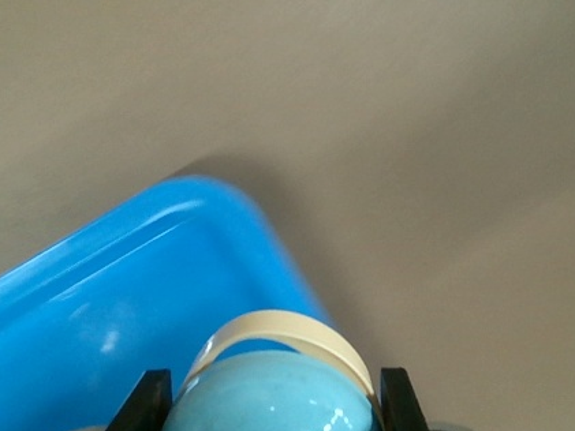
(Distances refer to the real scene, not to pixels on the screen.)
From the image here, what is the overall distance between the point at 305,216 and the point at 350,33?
9.4cm

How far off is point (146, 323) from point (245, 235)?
8.0cm

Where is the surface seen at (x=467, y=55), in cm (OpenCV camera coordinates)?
(9.2, -8.2, 26.2)

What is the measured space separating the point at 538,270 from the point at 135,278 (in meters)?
0.217

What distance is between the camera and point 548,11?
25.9 centimetres

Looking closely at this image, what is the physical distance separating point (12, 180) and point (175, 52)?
101 millimetres

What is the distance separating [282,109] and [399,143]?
0.206 feet

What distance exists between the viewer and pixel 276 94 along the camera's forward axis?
0.261 meters

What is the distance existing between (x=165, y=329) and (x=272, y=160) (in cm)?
10.4

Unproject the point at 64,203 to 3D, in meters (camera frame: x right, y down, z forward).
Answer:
(-0.110, -0.006, 0.266)

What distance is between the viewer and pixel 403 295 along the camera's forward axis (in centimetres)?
28.7

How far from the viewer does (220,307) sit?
27.9cm

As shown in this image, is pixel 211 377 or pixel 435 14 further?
pixel 435 14

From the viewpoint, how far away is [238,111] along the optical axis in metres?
0.261

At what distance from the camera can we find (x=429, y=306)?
0.289 metres

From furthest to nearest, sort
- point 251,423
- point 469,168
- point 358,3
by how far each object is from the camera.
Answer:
point 469,168 → point 358,3 → point 251,423

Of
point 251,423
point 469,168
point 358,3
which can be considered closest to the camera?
point 251,423

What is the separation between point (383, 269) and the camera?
0.283 meters

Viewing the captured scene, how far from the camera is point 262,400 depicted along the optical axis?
12.2cm

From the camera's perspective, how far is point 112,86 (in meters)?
0.256

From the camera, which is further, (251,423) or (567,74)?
(567,74)

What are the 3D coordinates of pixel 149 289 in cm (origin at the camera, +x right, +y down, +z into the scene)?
(-7.0, 3.8, 27.5)

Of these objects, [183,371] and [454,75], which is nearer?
[454,75]
